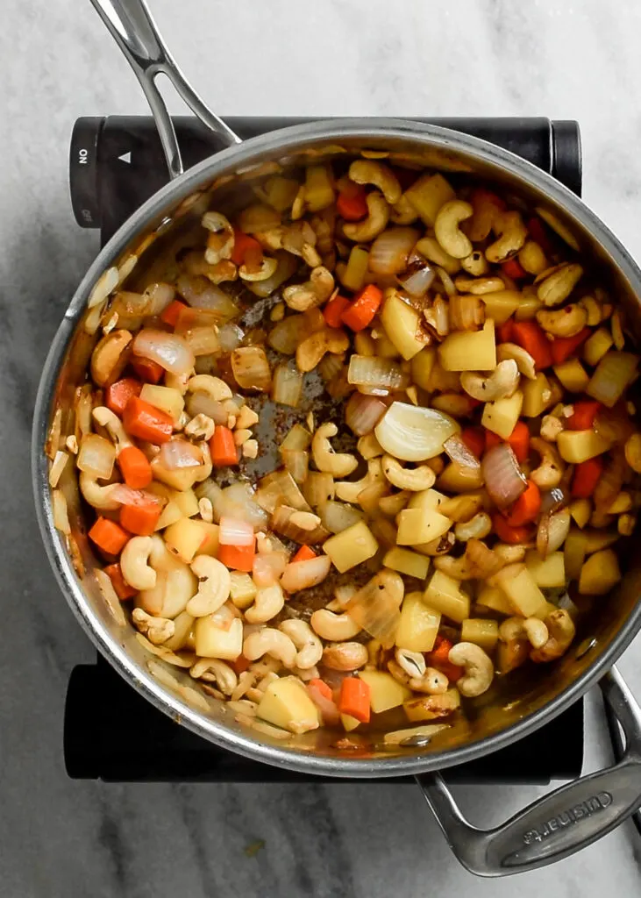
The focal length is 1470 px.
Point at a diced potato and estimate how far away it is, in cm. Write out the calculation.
Location: (402, 326)
Edges: (389, 292), (414, 356)
Apparent size = √((414 - 389)² + (356 - 292)²) = 69 px
Physical size ≈ 3.0 cm
Distance = focal length · physical size / apparent size = 1470 · 3.0 / 69 = 63.9 cm
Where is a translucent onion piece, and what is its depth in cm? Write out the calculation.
Location: (414, 431)
Edges: (374, 432), (459, 429)
Apparent size = √((459 - 374)² + (432 - 429)²) = 85 px
Physical size ≈ 3.9 cm
Distance = focal length · physical size / apparent size = 1470 · 3.9 / 85 = 67.4 cm
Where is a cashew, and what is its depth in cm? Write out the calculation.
Location: (210, 586)
Edges: (203, 616), (213, 558)
Apparent size = √((213 - 203)² + (616 - 558)²) = 59 px
Physical size ≈ 2.6 cm
Distance = focal length · physical size / apparent size = 1470 · 2.6 / 59 = 64.8 cm
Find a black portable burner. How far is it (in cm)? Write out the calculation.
Location: (101, 690)
Edges: (253, 120), (253, 780)
Apparent size = 780 - 120 = 660 px
Physical size ≈ 29.0 cm
Distance = focal length · physical size / apparent size = 1470 · 29.0 / 660 = 64.6 cm
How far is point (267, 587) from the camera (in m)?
0.666
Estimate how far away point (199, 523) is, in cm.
66.2
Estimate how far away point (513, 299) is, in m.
0.647
